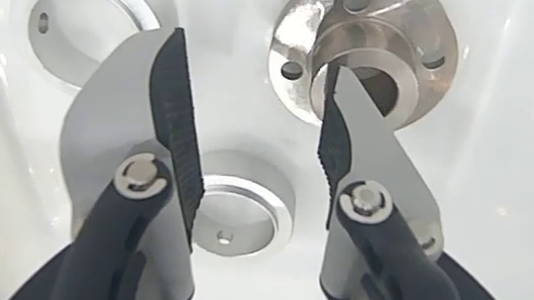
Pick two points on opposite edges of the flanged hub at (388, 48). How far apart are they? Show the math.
Real size ≈ 5.5 cm
Opposite edges: (271, 40), (458, 53)
Size in the image = √((458 - 271)² + (53 - 40)²) = 187 px
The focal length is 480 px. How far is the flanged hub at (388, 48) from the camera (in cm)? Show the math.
Depth = focal length · real size / size in the image = 480 · 5.5 / 187 = 14.1 cm
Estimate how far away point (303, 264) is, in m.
0.22
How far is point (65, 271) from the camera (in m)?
0.08
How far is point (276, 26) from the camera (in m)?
0.15
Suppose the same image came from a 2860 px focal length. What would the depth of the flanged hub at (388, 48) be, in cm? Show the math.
Depth = focal length · real size / size in the image = 2860 · 5.5 / 187 = 84.1 cm
